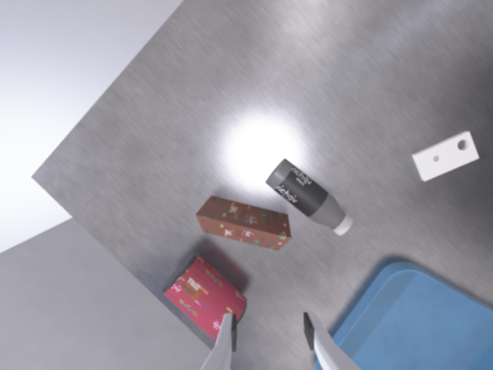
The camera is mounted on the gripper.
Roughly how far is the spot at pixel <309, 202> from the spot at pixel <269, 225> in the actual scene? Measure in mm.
62 mm
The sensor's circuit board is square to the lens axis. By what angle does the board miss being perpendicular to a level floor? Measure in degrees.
77°
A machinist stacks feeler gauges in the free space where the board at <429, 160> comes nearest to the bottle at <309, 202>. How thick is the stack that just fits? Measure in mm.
112 mm
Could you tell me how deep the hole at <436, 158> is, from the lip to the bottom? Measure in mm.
7 mm
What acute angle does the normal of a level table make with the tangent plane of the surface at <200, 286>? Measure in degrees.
52°
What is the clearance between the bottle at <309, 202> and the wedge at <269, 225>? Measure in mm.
19 mm
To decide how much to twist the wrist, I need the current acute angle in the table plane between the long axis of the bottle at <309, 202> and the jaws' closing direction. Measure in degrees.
40°
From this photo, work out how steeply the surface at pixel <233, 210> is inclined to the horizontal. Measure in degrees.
90°
